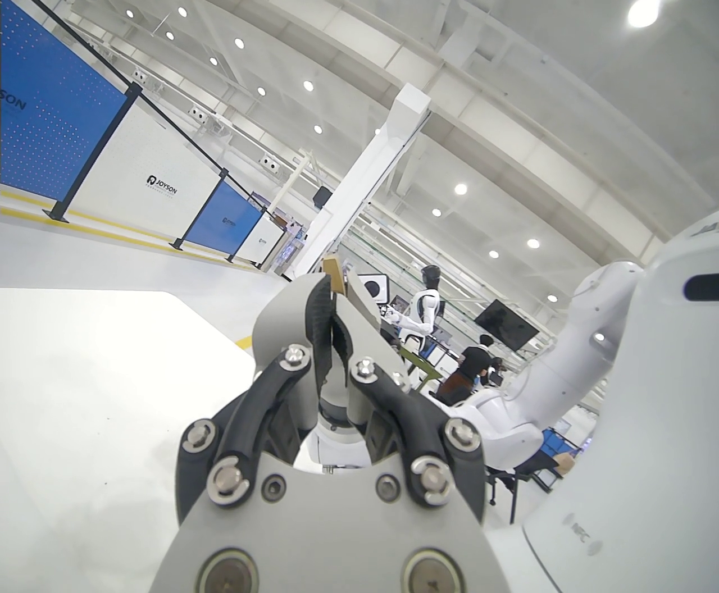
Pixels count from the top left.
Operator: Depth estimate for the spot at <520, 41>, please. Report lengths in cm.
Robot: Approximately 245.8 centimetres
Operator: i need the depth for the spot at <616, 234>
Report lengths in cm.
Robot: Approximately 322.9 centimetres
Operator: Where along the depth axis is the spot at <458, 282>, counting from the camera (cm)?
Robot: Approximately 589.9 centimetres
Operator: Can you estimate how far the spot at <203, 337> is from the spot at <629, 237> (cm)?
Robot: Approximately 490.8 centimetres
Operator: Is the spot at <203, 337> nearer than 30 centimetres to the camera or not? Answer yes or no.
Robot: No
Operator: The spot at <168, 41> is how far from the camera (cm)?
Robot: Approximately 513.0 centimetres
